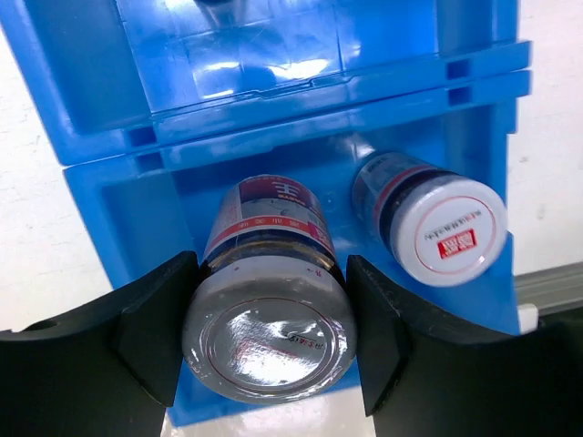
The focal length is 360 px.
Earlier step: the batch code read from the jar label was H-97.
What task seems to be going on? The gripper seems to be picking up or placing a jar in a blue plastic container.
Which of these is closer to the viewer: point (342,173) or point (139,150)? point (139,150)
So how far is the short silver-lidded jar near (269,339) from the blue bin near (100,191)? Use inches. 4.0 in
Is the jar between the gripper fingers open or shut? The jar is shut with its lid on.
Of the short silver-lidded jar near (269,339) and the blue bin near (100,191), which sits deeper in the scene? the blue bin
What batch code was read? H-97
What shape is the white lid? The white lid is round.
